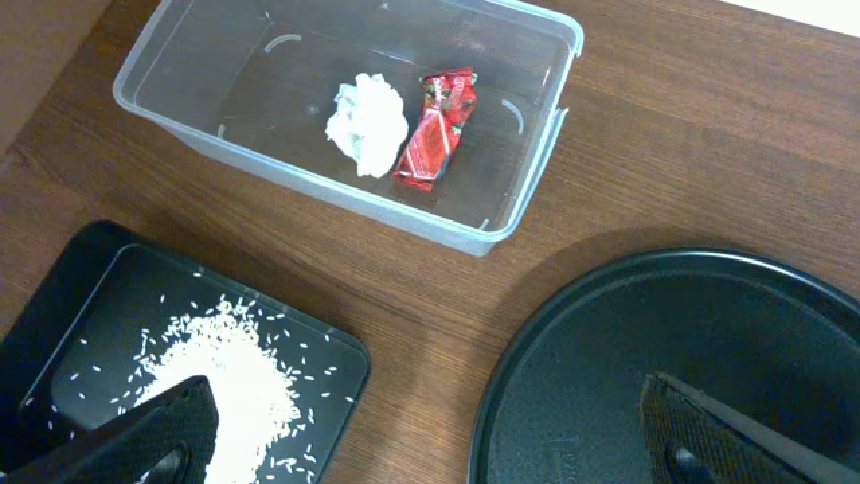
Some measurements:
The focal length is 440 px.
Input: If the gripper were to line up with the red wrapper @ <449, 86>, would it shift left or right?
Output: right
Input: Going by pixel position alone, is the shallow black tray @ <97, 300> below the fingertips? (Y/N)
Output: N
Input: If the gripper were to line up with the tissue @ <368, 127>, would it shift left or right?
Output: left
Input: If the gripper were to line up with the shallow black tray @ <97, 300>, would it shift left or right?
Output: left
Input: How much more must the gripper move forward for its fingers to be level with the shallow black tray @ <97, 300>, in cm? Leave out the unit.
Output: 24.3
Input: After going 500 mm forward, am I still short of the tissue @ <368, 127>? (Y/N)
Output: N
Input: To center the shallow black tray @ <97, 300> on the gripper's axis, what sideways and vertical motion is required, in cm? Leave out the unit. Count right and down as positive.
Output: [-28.9, 13.8]
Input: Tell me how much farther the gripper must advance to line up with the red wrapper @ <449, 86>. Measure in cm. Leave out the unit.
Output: 34.5
